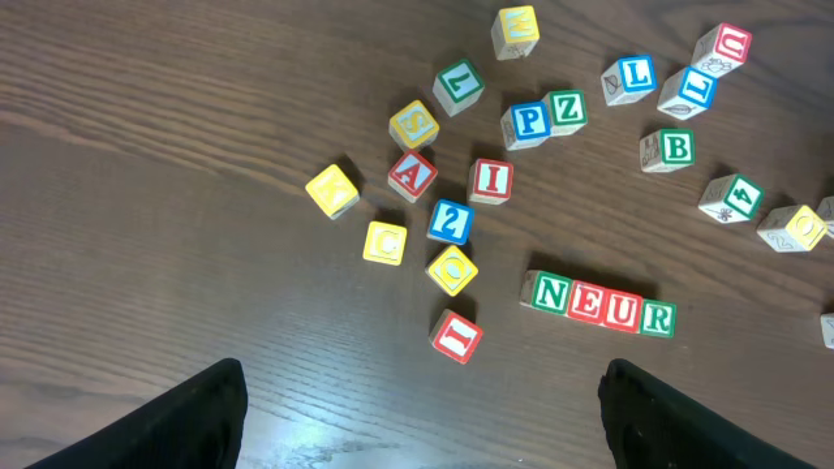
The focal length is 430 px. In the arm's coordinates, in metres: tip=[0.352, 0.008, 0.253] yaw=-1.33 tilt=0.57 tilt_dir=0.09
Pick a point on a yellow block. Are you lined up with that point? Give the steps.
Yellow block: at (452, 271)
Going straight down, the gripper lands at: (385, 308)
Error right in the picture ≈ 0.051 m
Error up in the picture ≈ 0.030 m
Picture right, in the arm's axes = (cos(yaw), sin(yaw)) = (cos(-1.33), sin(-1.33)) = (0.238, -0.971)
Picture up, in the arm's axes = (-sin(yaw), cos(yaw)) = (0.971, 0.238)
Move = error right × picture right + error up × picture up = 0.051 × (0.238, -0.971) + 0.030 × (0.971, 0.238) = (0.041, -0.042) m
Target = tip + move = (0.352, 0.008) + (0.041, -0.042) = (0.393, -0.034) m
Length of the move = √(0.041² + (-0.042)²) = 0.059 m
Lined up (within 0.02 m)? 0.059 ≥ 0.02, so no
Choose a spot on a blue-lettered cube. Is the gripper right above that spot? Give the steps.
Blue-lettered cube: at (630, 80)
Going straight down, the gripper lands at: (385, 308)
Error right in the picture ≈ 0.201 m
Error up in the picture ≈ 0.194 m
Picture right, in the arm's axes = (cos(yaw), sin(yaw)) = (cos(-1.33), sin(-1.33)) = (0.238, -0.971)
Picture up, in the arm's axes = (-sin(yaw), cos(yaw)) = (0.971, 0.238)
Move = error right × picture right + error up × picture up = 0.201 × (0.238, -0.971) + 0.194 × (0.971, 0.238) = (0.236, -0.149) m
Target = tip + move = (0.352, 0.008) + (0.236, -0.149) = (0.588, -0.141) m
Length of the move = √(0.236² + (-0.149)²) = 0.279 m
Lined up (within 0.02 m)? 0.279 ≥ 0.02, so no
